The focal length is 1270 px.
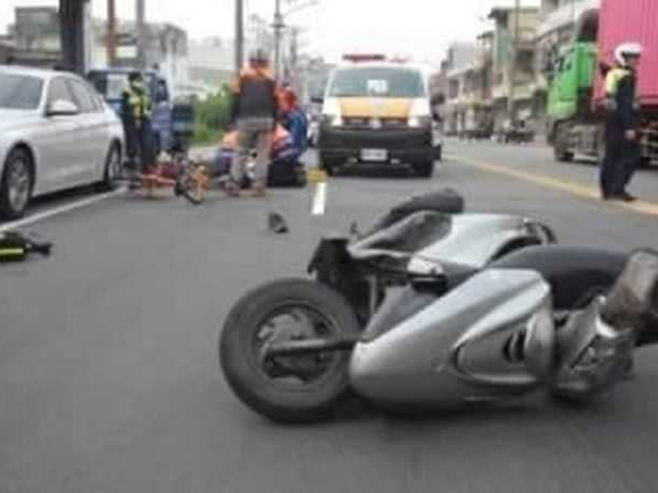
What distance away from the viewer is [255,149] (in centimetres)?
1583

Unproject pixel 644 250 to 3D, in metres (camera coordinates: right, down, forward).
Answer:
(1.25, 0.02, 5.06)

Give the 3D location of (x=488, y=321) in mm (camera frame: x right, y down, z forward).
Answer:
(588, 276, 4699)

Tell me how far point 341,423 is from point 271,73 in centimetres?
1130

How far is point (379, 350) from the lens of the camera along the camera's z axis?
4.67m

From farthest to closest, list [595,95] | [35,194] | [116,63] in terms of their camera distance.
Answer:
[116,63] > [595,95] > [35,194]

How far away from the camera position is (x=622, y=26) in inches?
958

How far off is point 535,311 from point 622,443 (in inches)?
24.5

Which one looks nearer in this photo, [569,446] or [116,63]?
[569,446]

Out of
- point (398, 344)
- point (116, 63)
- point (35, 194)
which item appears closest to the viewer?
point (398, 344)

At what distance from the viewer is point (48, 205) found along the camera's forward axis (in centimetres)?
1403

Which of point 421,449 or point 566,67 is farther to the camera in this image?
point 566,67

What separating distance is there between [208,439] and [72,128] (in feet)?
31.7

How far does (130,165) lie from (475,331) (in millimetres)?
13716

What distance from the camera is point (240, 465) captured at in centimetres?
455

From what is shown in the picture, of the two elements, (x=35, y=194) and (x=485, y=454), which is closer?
(x=485, y=454)

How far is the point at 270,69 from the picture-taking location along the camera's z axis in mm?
16176

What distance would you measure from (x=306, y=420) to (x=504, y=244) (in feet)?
4.01

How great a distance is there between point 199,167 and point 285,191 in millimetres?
1408

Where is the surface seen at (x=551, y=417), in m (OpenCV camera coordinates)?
(0.90, 0.69, 5.16)

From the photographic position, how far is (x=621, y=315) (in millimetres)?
4755

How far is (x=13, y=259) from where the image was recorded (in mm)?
9396

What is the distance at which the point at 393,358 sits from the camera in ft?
15.3
